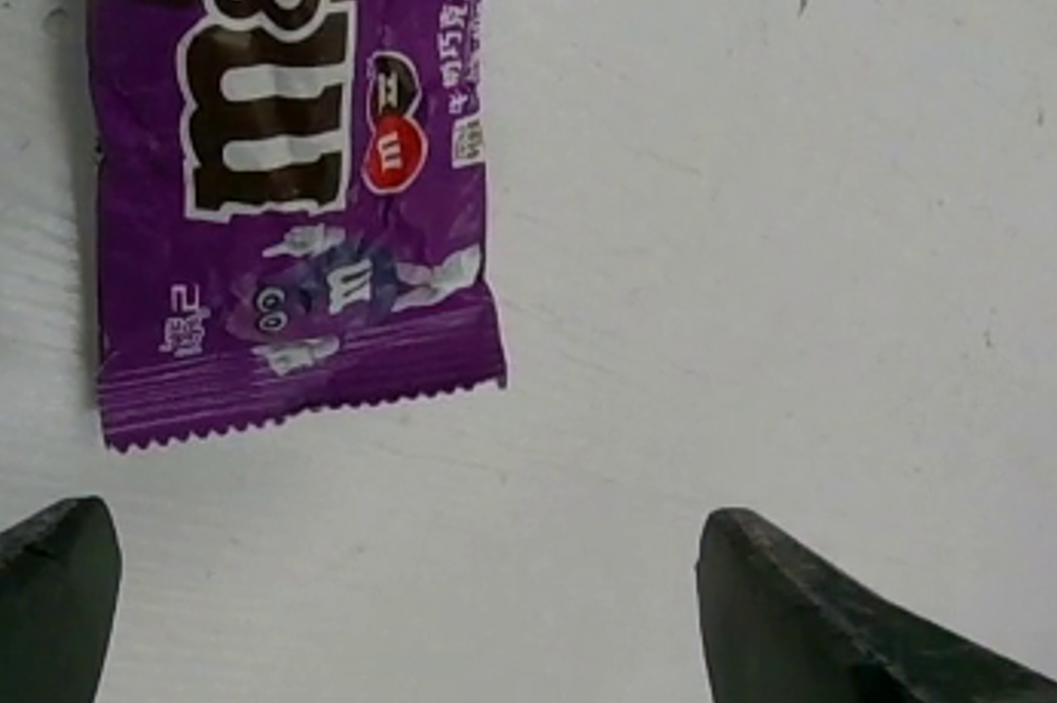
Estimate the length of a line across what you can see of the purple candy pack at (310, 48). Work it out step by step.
Actual size ≈ 5.5 cm
Endpoints: (85, 52), (480, 46)
Size in pixels = sqrt((480 - 85)^2 + (52 - 46)^2) = 395 px
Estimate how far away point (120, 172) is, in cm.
15.7
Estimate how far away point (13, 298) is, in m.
0.166
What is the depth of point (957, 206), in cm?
25.6
